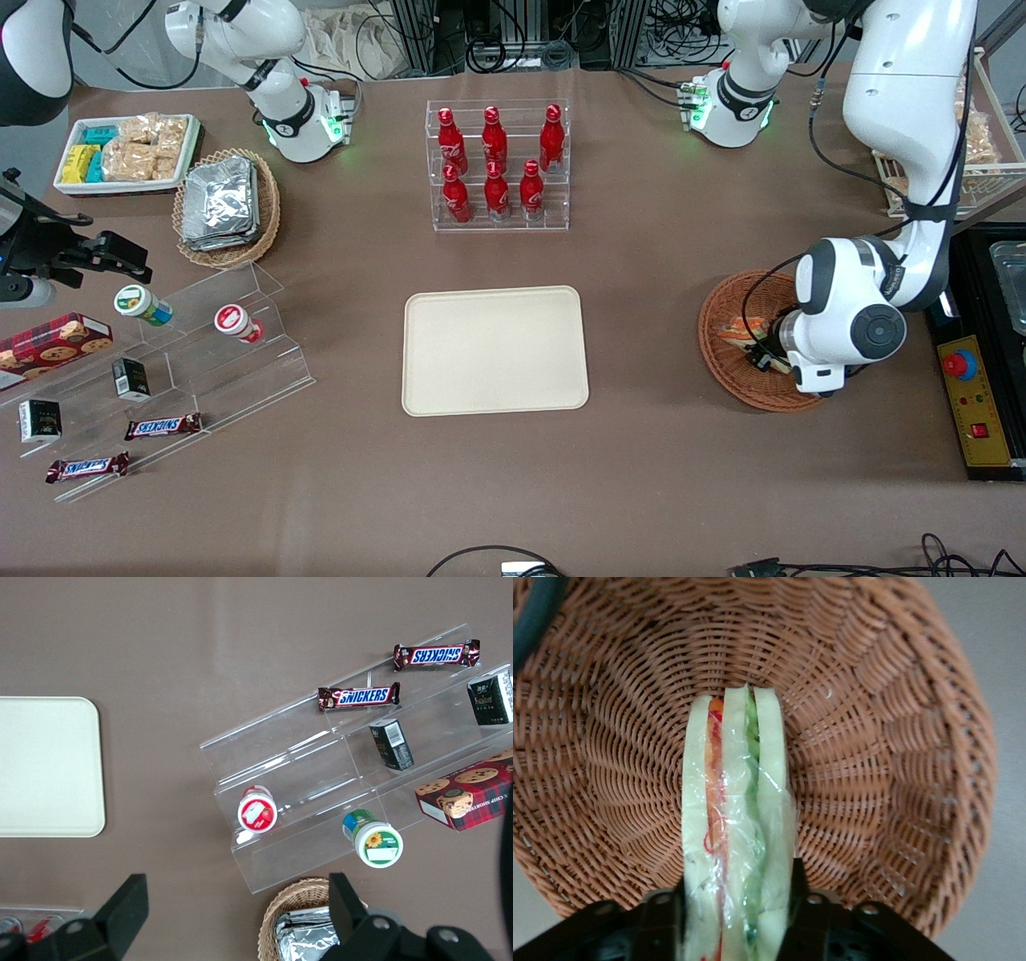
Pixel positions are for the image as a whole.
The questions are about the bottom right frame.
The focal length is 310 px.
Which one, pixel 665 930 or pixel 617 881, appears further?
pixel 617 881

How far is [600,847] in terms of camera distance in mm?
243

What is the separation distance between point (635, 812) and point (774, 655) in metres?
0.152

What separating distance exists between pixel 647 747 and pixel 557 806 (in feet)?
0.276

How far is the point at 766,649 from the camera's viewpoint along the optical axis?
179 mm

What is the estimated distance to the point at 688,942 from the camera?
124mm

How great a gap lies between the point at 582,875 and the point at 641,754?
10.5cm

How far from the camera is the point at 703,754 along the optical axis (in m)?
0.151

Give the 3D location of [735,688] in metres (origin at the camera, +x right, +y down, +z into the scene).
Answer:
(-0.022, -0.052, 0.190)

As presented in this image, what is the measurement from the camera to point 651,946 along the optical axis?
84 mm

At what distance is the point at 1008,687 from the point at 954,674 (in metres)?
0.075

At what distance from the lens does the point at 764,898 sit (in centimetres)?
12.9

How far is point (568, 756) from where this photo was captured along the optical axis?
0.222 meters

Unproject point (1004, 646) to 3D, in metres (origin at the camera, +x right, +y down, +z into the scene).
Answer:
(0.128, -0.070, 0.170)

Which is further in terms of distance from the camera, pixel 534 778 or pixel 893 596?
pixel 534 778

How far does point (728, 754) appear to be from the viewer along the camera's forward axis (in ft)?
0.488

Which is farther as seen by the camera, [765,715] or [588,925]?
[765,715]
